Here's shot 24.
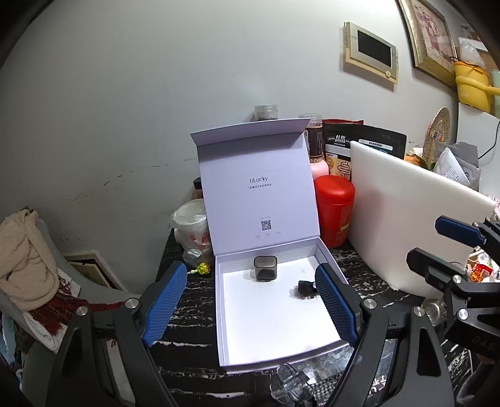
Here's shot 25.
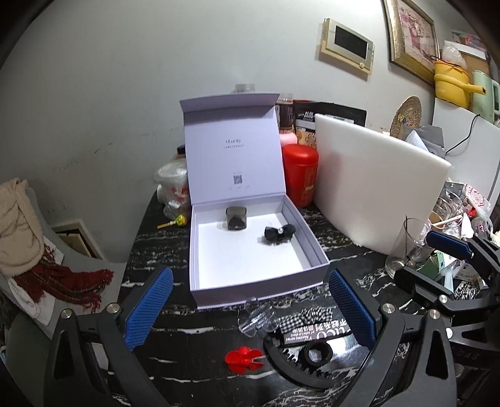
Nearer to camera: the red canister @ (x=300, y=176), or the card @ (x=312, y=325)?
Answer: The card.
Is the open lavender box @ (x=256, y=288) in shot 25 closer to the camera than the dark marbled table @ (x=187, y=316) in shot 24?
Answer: Yes.
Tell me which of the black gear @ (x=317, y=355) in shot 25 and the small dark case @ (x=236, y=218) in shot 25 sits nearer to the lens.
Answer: The black gear.
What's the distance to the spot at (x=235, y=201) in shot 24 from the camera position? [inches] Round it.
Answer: About 15 inches.
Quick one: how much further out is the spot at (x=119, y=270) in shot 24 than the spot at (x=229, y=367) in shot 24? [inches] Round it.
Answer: About 20 inches.
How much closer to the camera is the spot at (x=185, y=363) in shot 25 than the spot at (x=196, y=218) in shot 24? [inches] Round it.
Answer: 6 inches.
